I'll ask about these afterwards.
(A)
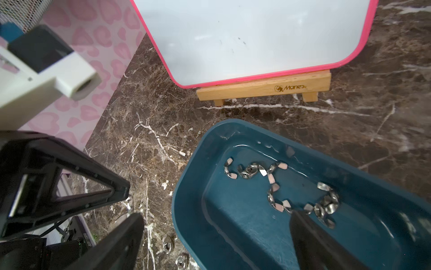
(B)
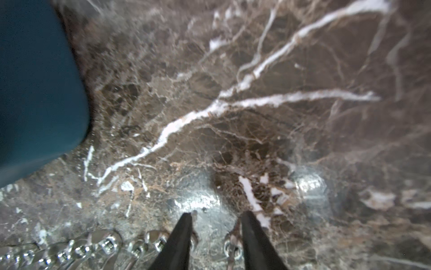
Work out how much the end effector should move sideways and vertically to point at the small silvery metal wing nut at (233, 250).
right by 14 millimeters, then down by 41 millimeters
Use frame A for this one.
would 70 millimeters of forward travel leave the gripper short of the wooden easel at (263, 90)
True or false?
true
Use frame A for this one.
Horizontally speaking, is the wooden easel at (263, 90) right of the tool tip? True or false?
true
